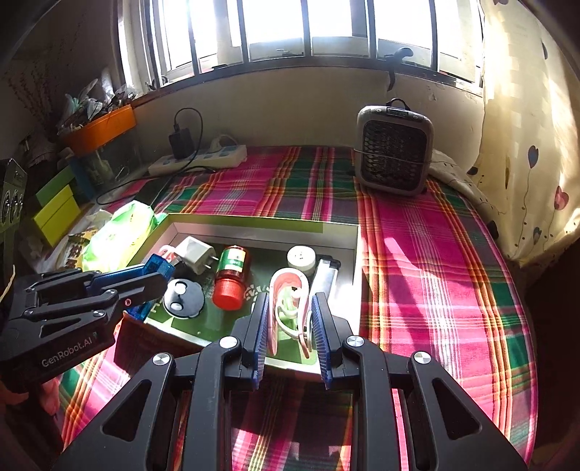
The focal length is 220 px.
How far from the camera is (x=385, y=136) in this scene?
0.269 metres

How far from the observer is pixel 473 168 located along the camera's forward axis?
1.162ft

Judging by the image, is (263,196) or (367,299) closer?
(367,299)

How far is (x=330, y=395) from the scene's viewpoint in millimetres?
138

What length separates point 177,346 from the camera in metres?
0.172

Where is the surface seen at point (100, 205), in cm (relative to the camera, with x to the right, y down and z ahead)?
(-47.6, -9.4, 41.0)

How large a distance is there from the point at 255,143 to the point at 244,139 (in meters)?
0.030

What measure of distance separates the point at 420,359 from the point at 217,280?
170 millimetres

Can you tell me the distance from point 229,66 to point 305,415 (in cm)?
61.3

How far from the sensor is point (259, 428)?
4.80 inches

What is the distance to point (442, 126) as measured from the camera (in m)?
0.360

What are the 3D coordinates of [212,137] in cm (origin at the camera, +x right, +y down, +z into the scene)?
(-19.6, -27.5, 51.0)

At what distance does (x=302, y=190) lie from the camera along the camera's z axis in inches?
13.59

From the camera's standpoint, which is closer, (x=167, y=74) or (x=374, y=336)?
(x=374, y=336)

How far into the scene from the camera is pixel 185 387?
0.203 feet

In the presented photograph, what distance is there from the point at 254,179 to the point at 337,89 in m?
0.268

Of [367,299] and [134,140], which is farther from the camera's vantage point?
[134,140]

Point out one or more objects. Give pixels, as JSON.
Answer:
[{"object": "pink-and-white clip", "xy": [288, 308]}]
